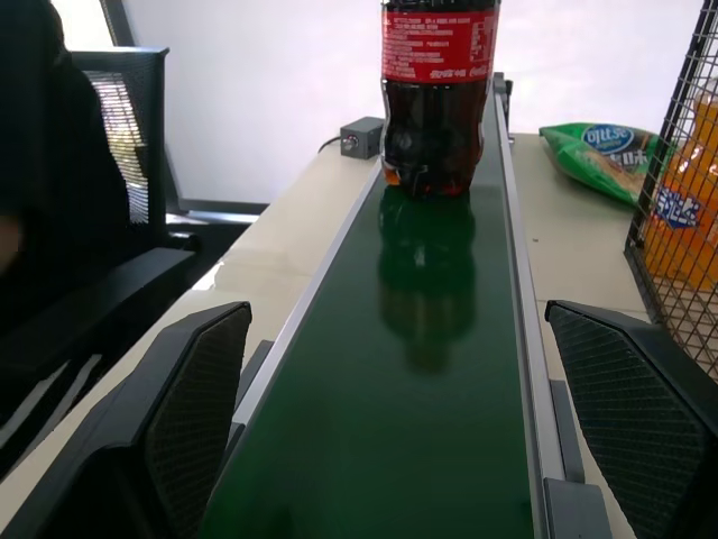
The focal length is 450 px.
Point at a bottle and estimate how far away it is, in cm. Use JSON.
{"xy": [440, 42], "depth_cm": 21.3}
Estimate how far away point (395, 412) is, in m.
0.13
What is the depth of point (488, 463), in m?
0.12
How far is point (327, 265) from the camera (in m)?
0.20
